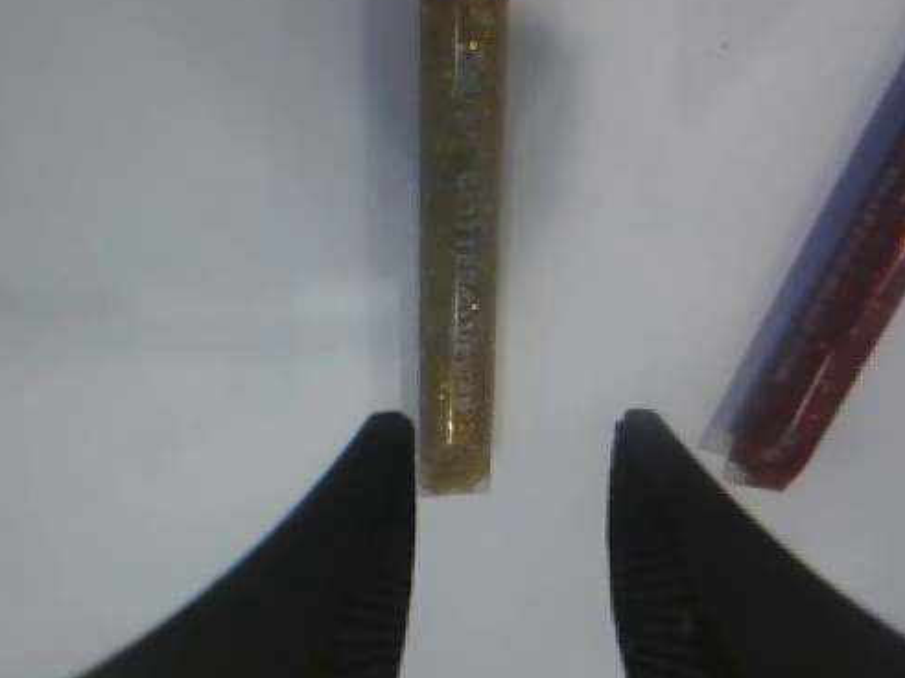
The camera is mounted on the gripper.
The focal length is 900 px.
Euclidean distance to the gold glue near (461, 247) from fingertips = 1.8 inches
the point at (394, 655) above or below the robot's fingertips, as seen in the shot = below
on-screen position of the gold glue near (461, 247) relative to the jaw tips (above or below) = above
